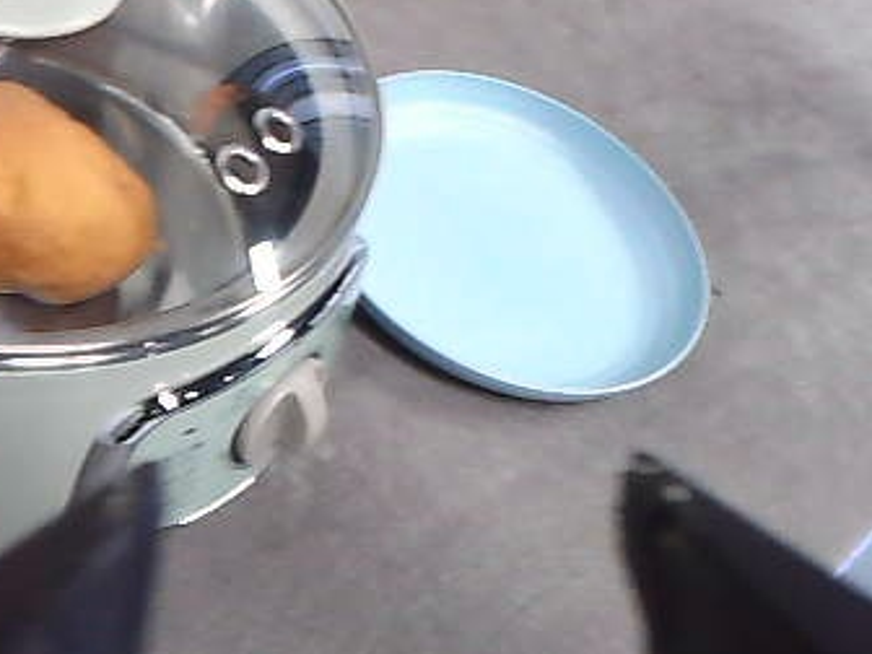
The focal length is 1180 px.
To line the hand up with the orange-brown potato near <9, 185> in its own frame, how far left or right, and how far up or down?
left by 117 millimetres and down by 33 millimetres

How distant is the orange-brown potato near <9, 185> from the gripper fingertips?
258 millimetres

